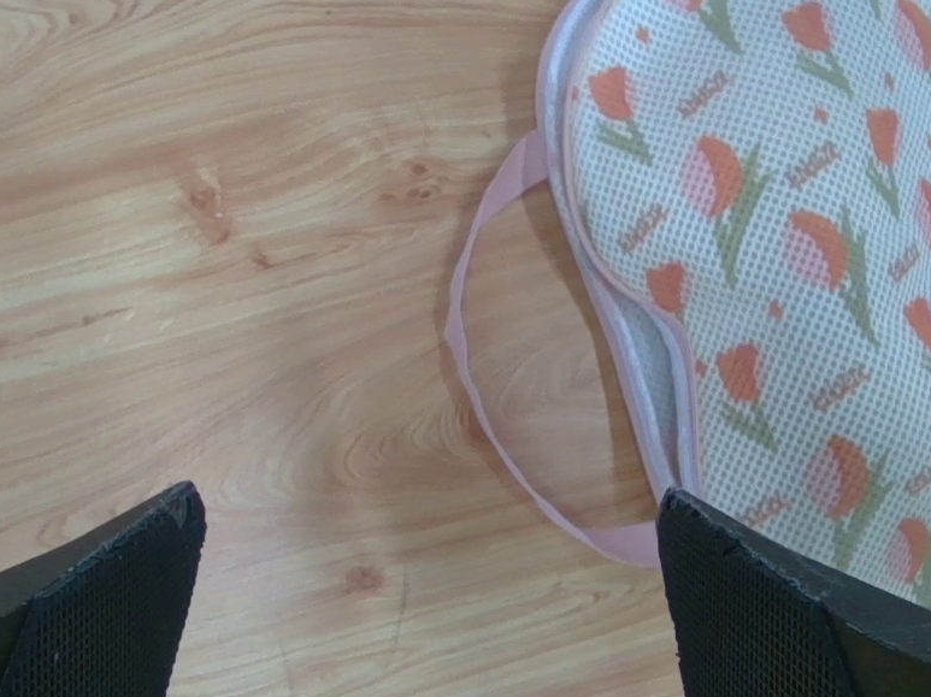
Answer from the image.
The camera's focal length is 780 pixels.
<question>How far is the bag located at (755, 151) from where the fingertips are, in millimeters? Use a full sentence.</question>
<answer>Right now, the bag located at (755, 151) is 217mm from the gripper tips.</answer>
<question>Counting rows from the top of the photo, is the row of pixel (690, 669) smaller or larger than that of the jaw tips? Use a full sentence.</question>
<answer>The row number is larger for pixel (690, 669).</answer>
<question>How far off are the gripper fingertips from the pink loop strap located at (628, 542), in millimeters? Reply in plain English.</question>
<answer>Straight-line range from the fingertips to the pink loop strap located at (628, 542): 214mm.</answer>
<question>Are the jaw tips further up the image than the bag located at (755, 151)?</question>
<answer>No.</answer>
